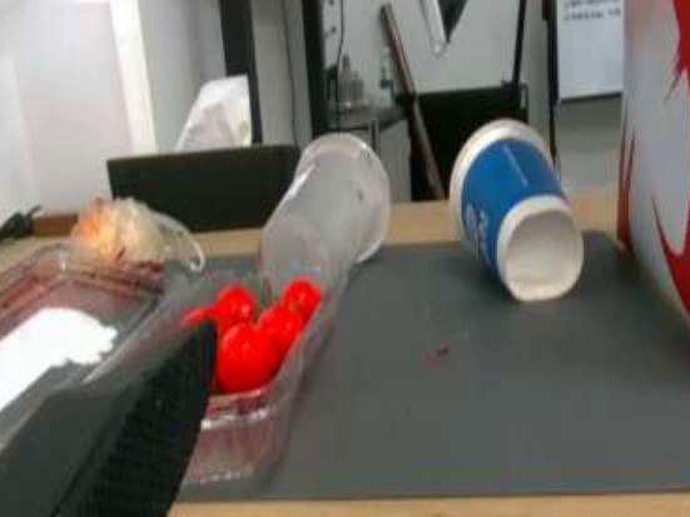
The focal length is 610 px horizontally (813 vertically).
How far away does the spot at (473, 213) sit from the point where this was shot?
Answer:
46.9 cm.
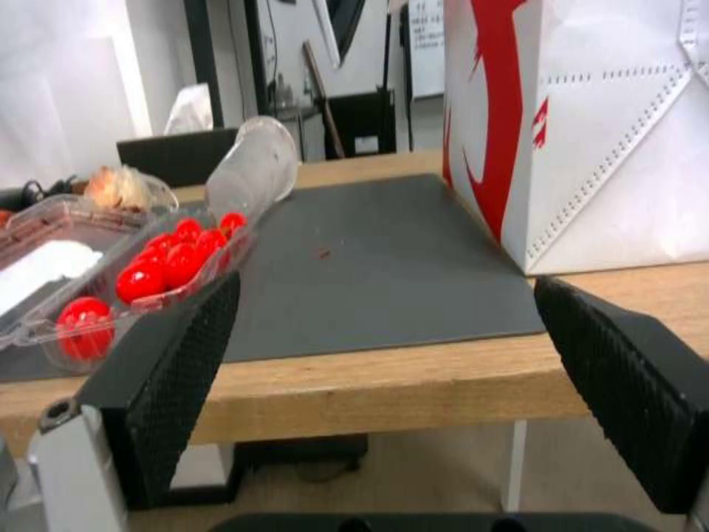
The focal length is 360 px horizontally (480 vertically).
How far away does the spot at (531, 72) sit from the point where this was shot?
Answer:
21.6 cm.
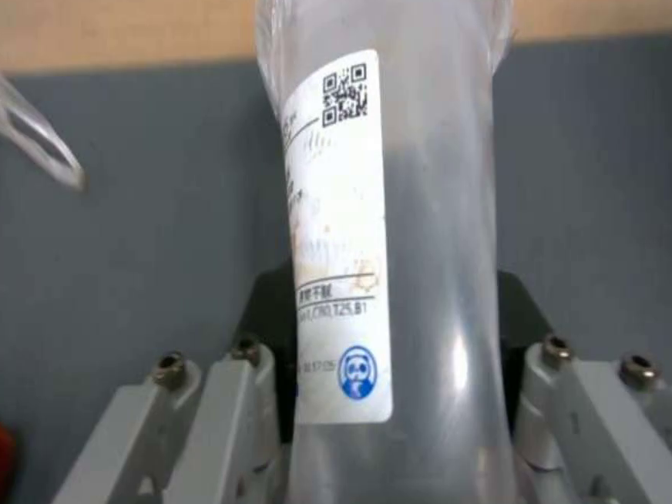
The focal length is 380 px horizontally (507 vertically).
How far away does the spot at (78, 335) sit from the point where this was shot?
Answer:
15.0 cm.
